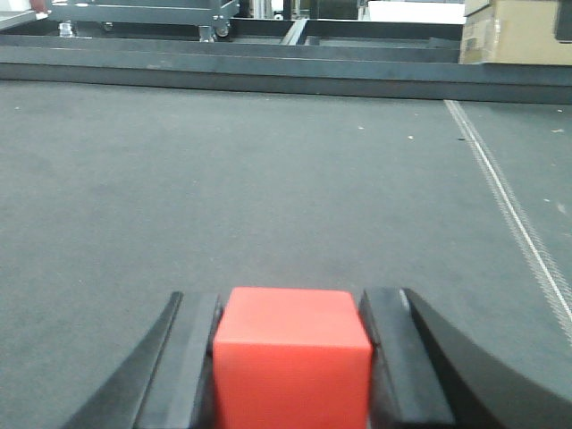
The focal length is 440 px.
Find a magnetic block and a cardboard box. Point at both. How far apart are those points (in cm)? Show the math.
Magnetic block: pixel (292, 349), depth: about 9.2 cm
Cardboard box: pixel (511, 31), depth: about 88.4 cm
Difference across the image: about 57.8 cm
Depth difference = 88.4 - 9.2 = 79.2 cm
Straight-line distance = sqrt(difference across the image^2 + depth difference^2) = sqrt(57.8^2 + 79.2^2) = 98.0 cm
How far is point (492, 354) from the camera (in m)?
0.400
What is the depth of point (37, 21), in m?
1.665
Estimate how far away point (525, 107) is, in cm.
93.3
